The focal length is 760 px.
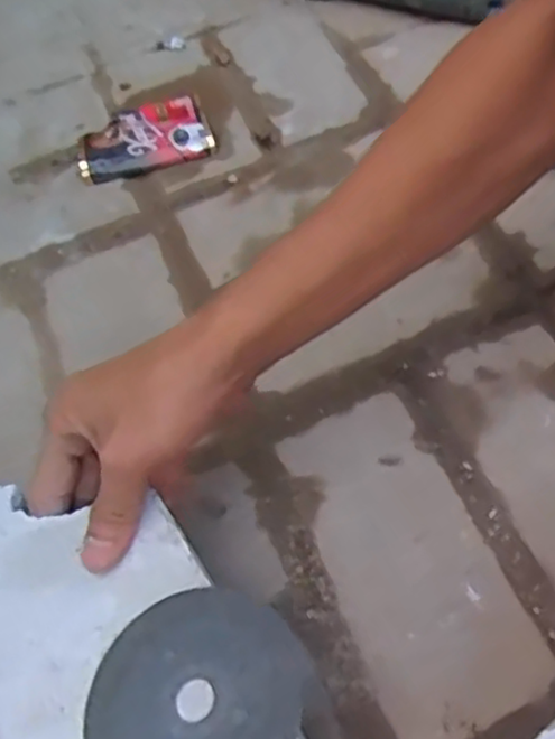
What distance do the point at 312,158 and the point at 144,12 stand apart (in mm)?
262

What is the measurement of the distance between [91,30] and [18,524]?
1.735 feet

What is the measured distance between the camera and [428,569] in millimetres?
422

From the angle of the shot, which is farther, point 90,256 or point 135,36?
point 135,36

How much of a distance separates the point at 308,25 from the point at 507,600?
1.699 feet

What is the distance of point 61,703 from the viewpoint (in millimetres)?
350

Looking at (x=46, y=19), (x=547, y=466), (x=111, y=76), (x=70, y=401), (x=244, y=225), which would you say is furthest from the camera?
(x=46, y=19)

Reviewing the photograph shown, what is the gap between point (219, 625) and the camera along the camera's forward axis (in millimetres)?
353

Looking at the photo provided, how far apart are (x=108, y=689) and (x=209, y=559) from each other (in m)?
0.105

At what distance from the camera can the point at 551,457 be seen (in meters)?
0.436

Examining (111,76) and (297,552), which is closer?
(297,552)

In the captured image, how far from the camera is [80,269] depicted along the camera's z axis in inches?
22.68

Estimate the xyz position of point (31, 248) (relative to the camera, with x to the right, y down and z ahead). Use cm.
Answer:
(-18.4, -9.4, 59.2)

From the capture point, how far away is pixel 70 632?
366mm

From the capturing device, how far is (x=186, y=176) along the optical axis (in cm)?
60.5

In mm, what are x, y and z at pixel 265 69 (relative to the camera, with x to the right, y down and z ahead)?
(-12, -265, 647)

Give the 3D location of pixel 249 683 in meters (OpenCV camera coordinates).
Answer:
(-0.010, 0.128, 0.338)

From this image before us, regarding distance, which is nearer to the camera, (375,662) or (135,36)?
(375,662)

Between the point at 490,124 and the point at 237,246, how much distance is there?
0.252 meters

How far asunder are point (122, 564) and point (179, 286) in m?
0.234

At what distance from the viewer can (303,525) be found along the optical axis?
447 millimetres

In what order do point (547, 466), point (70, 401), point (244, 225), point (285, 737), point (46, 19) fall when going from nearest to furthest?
point (285, 737), point (70, 401), point (547, 466), point (244, 225), point (46, 19)

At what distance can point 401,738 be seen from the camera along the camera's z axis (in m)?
0.386
